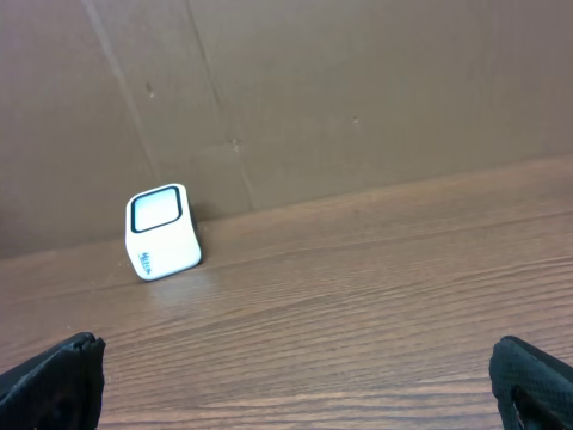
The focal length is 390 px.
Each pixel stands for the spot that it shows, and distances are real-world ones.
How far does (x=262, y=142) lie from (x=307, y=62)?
5.45 inches

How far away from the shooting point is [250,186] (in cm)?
64.7

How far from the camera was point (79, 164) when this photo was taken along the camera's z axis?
2.190 ft

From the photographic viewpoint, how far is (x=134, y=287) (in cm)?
53.5

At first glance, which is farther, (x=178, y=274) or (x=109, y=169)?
(x=109, y=169)

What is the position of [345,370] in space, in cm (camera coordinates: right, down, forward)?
(4.9, 12.8, 31.5)

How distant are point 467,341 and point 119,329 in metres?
0.370

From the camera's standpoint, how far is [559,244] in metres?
0.381

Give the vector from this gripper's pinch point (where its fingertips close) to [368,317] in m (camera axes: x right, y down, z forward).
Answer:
(0.073, 0.062, 0.268)

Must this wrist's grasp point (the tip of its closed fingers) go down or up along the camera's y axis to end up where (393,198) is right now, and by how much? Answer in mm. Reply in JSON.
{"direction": "up", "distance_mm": 58}

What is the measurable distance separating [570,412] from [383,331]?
287mm

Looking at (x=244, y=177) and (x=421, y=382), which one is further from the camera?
(x=244, y=177)

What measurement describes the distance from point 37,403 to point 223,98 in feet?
1.820

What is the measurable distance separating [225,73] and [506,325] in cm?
47.9

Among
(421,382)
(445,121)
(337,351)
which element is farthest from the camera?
(445,121)

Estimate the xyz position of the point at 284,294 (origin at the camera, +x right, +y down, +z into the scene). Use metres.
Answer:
(-0.001, 0.088, 0.431)

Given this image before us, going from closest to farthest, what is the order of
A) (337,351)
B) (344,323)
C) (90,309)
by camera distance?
1. (337,351)
2. (344,323)
3. (90,309)

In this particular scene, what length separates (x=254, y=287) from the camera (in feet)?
1.504

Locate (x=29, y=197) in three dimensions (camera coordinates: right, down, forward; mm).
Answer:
(-459, -31, 712)

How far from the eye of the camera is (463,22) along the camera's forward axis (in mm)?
498

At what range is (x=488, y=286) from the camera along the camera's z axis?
35.7 cm

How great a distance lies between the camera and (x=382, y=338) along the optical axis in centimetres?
33.6

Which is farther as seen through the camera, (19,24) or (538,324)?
(19,24)

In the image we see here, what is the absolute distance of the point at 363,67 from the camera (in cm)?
54.0

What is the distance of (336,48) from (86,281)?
49.6 cm

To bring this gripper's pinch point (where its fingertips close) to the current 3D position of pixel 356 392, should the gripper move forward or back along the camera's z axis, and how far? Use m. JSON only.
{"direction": "forward", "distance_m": 0.200}

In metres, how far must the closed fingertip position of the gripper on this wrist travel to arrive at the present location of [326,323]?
0.287
